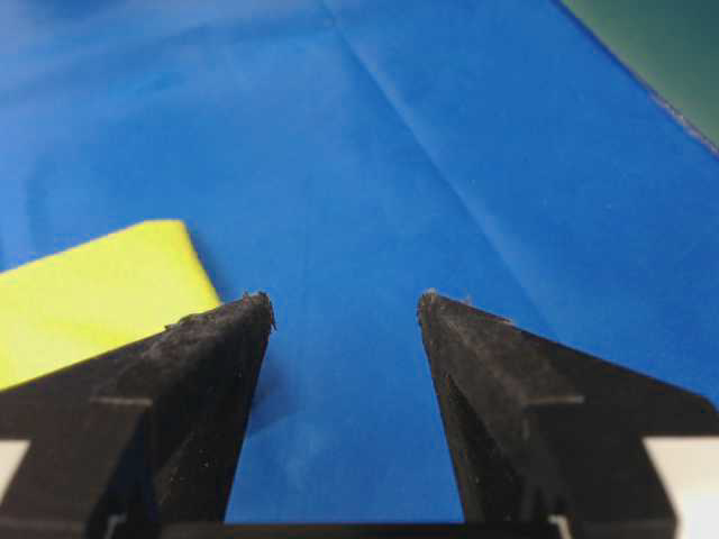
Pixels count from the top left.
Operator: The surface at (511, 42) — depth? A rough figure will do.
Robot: Roughly 559 mm from the viewpoint.
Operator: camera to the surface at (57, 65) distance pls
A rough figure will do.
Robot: The surface at (57, 65) sits about 577 mm away.
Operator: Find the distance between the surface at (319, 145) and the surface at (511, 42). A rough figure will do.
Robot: Around 183 mm, point to point.
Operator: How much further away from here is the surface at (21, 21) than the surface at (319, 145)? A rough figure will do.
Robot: The gap is 134 mm.
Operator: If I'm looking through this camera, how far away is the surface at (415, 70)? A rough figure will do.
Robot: It's 542 mm away.
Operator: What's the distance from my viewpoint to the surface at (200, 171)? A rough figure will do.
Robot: The depth is 481 mm.
